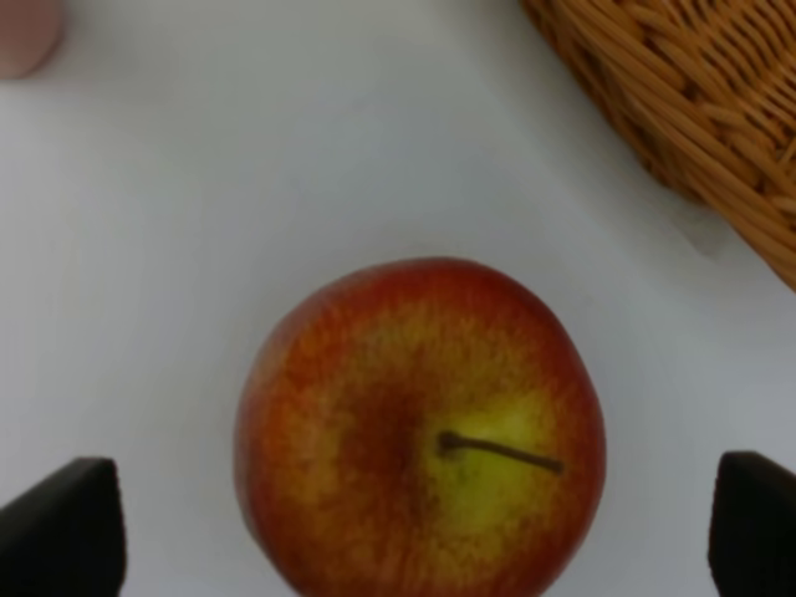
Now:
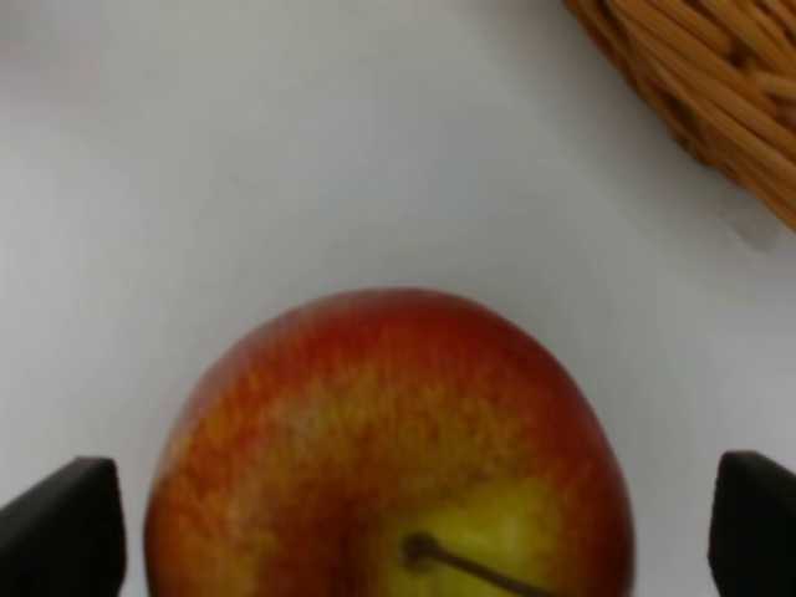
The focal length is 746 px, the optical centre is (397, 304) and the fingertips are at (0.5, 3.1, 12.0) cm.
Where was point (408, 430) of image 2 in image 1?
[449, 350]
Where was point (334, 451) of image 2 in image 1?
[396, 361]
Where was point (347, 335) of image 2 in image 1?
[406, 283]
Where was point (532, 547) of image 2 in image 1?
[533, 439]
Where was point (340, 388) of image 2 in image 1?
[401, 317]
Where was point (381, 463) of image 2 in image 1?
[428, 372]
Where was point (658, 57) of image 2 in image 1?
[630, 90]
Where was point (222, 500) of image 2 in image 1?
[315, 392]
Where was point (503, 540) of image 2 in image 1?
[511, 434]
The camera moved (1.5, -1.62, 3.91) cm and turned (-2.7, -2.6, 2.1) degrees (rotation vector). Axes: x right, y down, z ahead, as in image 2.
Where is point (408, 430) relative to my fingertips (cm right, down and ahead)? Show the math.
In image 1: (449, 350)
Lens distortion: small
With the camera's turn undone = (449, 350) rotated by (2.7, 2.6, -2.1) degrees = (484, 312)
Parallax in y = 312 − 430 = -118 px
Pixels from centre = 312 − 304 = 8 px
Depth = (focal length × move down − pixels from centre × move ahead) ÷ parallax = (746 × (-1.62) − 8 × 3.91) ÷ (-118) = (-1208.52 − 31.28) ÷ (-118) = -1239.8 ÷ (-118) = 10.5 cm
Right of the camera = (x − centre x) × depth ÷ focal length = (408 − 397) × 10.5 ÷ 746 = 0.2 cm
Down from the camera = (y − centre y) × depth ÷ focal length = (430 − 304) × 10.5 ÷ 746 = 1.8 cm
From the fingertips = (right, down, depth) − fingertips = (0.2, 1.8, 10.5) − (0.5, 3.1, 12.0) = (-0.3, -1.3, -1.5) cm
Between the fingers? maybe
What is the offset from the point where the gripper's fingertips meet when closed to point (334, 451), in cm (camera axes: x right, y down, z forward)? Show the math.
In image 1: (396, 361)
Lens distortion: small
With the camera's turn undone = (396, 361) rotated by (2.7, 2.6, -2.1) degrees = (431, 325)
Parallax in y = 325 − 451 = -126 px
Pixels from centre = 325 − 304 = 21 px
Depth = (focal length × move down − pixels from centre × move ahead) ÷ parallax = (746 × (-1.62) − 21 × 3.91) ÷ (-126) = (-1208.52 − 82.11) ÷ (-126) = -1290.63 ÷ (-126) = 10.2 cm
Right of the camera = (x − centre x) × depth ÷ focal length = (334 − 397) × 10.2 ÷ 746 = -0.9 cm
Down from the camera = (y − centre y) × depth ÷ focal length = (451 − 304) × 10.2 ÷ 746 = 2.0 cm
From the fingertips = (right, down, depth) − fingertips = (-0.9, 2.0, 10.2) − (0.5, 3.1, 12.0) = (-1.4, -1.1, -1.8) cm
Between the fingers? maybe
